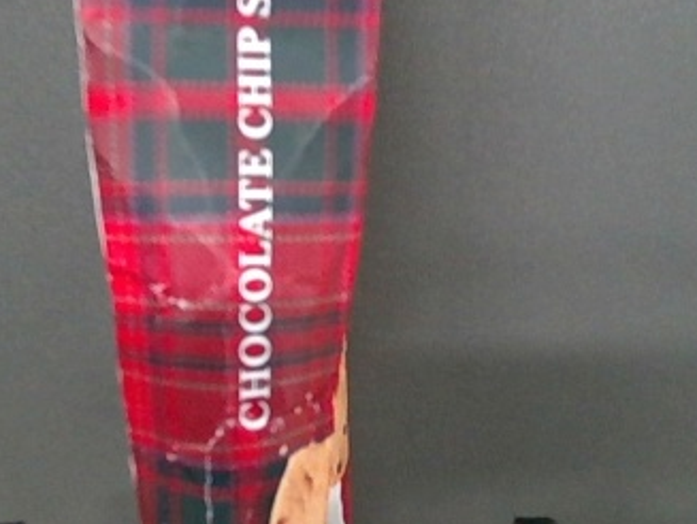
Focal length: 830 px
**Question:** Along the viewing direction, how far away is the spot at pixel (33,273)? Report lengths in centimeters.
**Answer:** The spot at pixel (33,273) sits about 19.1 centimeters away.

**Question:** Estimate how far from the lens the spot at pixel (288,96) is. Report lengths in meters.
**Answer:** Estimated at 0.111 meters.

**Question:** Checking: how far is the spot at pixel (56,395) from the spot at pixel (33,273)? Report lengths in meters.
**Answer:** Estimated: 0.030 meters.

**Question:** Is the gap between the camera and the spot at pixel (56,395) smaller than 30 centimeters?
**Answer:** yes

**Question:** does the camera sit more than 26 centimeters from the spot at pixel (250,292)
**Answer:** no

